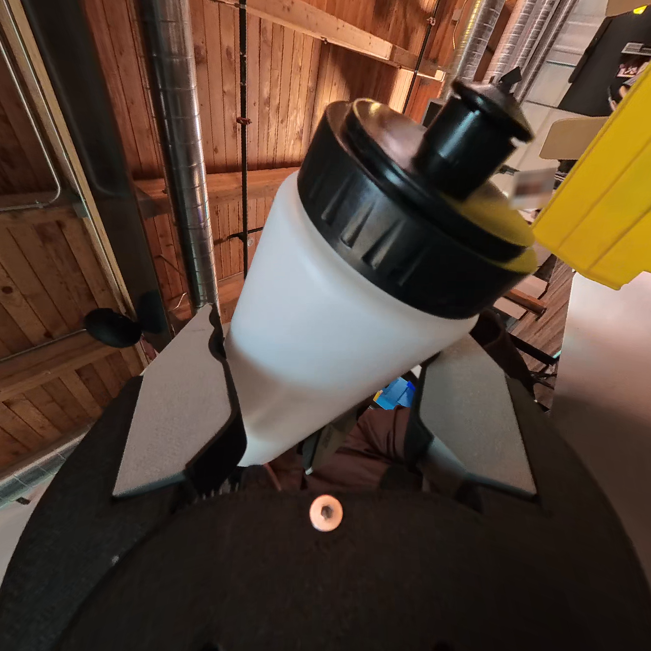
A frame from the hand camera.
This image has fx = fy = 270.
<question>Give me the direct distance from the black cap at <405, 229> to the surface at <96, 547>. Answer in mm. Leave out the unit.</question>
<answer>85</answer>
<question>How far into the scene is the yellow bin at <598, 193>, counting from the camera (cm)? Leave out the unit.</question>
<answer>18.3</answer>
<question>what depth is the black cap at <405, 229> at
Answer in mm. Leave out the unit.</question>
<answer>60</answer>
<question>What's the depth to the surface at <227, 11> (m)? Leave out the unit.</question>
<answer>2.034</answer>
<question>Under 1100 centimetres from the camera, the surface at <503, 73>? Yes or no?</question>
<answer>Yes</answer>
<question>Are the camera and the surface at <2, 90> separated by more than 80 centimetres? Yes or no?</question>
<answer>Yes</answer>
